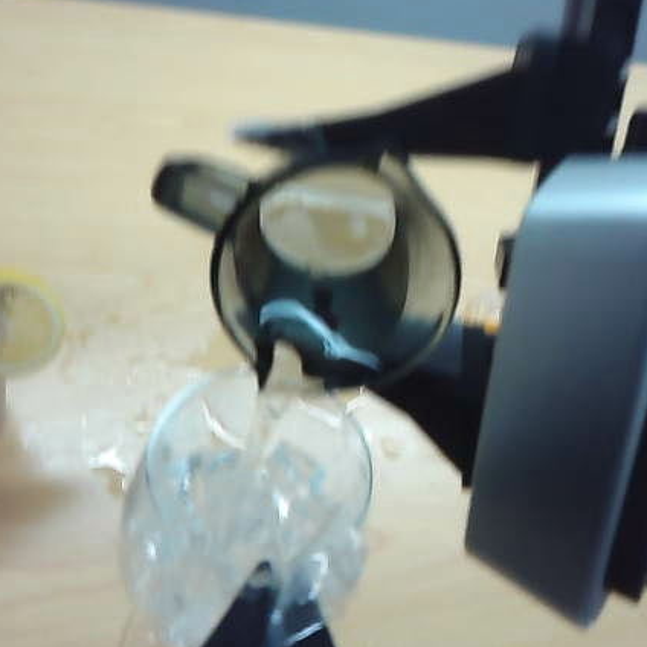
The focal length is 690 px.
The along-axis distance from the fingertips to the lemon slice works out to 8 in.
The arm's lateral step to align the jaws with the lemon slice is 6 in left.
